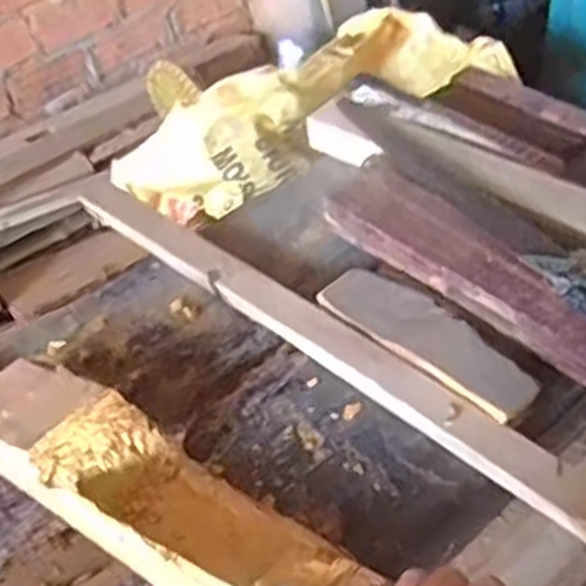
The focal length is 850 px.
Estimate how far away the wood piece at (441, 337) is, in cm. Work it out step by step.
Endpoints: (337, 277), (531, 404)
Actual size ≈ 18.3 cm
Size in the image = √((531 − 337)² + (404 − 277)²) = 232 px
Distance from the camera = focal length × actual size / size in the image = 850 × 18.3 / 232 = 67.0 cm
